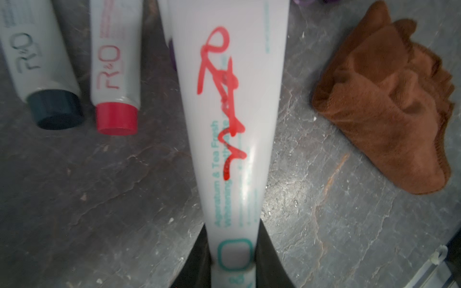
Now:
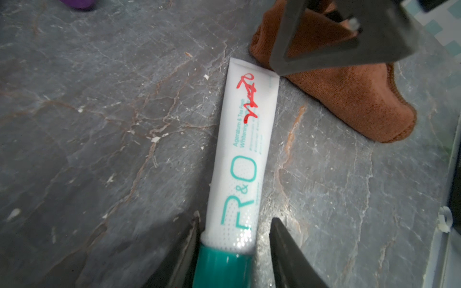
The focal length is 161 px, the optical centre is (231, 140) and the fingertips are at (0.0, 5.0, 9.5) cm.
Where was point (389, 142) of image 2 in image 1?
[414, 194]
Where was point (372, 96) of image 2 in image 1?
[410, 167]
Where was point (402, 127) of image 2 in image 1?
[429, 189]
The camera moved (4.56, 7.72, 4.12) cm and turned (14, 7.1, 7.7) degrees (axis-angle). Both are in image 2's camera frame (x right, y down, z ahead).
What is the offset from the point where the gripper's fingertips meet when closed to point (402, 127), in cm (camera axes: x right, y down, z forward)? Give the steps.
Match in image 1: (429, 189)
Lens distortion: small
Without the rotation = (429, 189) rotated by (-14, -7.1, -7.7) degrees = (405, 200)
Disparity in y = 200 - 127 = 73 px
Pixels from centre = 200 - 140 = 60 px
Depth = (focal length * move down - pixels from centre * move ahead) / disparity = (161 * 7.72 - 60 * 4.12) / 73 = (1242.92 - 247.2) / 73 = 995.72 / 73 = 13.6 cm
Right of the camera = (x - centre x) * depth / focal length = (402 - 231) * 13.6 / 161 = 14.4 cm
Down from the camera = (y - centre y) * depth / focal length = (127 - 140) * 13.6 / 161 = -1.1 cm
Offset = (right, down, depth) - fingertips = (14.4, -1.1, 13.6) - (0.0, 5.0, 9.5) = (14.4, -6.1, 4.1) cm
If I closed now, would that point be between the fingertips? no
